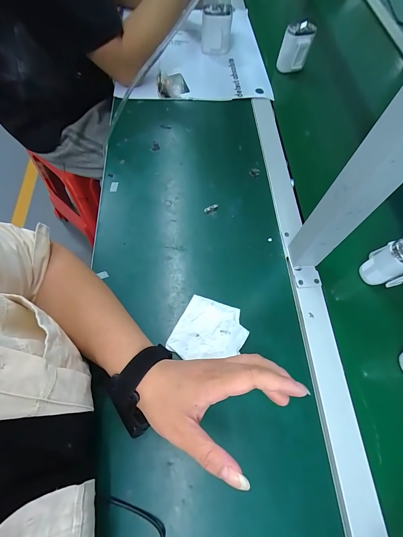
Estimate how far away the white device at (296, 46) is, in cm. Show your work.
Endpoints: (306, 20), (286, 73)
Actual span ≈ 12.6 cm
Span in the image = √((306 - 286)² + (73 - 20)²) = 57 px
Focal length ≈ 270 px
Distance = focal length · actual span / span in the image = 270 · 12.6 / 57 = 59.7 cm
